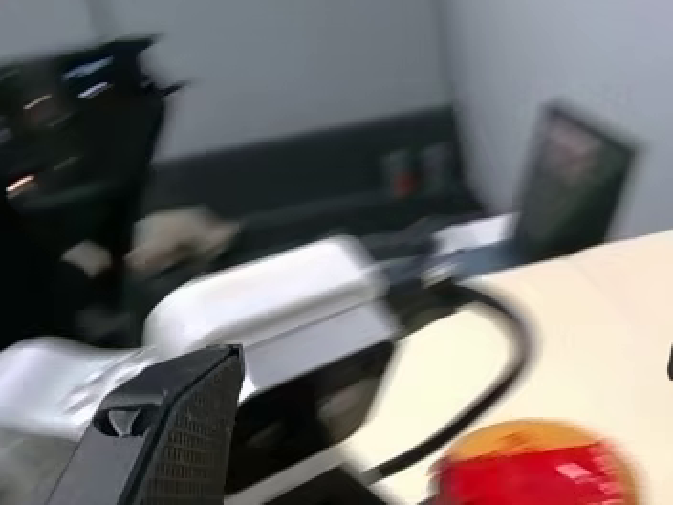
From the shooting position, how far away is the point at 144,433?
0.249ft

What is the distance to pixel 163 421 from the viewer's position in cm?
7.7

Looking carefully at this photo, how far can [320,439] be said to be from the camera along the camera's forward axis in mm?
184

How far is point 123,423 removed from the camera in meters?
0.078

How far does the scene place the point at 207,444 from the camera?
89 millimetres

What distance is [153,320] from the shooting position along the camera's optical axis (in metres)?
0.164

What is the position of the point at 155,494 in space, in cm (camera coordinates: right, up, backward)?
(-1.7, -2.3, -7.2)

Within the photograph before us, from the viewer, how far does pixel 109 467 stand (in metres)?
0.070

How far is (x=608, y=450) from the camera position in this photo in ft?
0.421

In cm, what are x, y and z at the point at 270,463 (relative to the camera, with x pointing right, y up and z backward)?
(-1.6, -5.1, -18.0)

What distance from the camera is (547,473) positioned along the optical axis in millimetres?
127
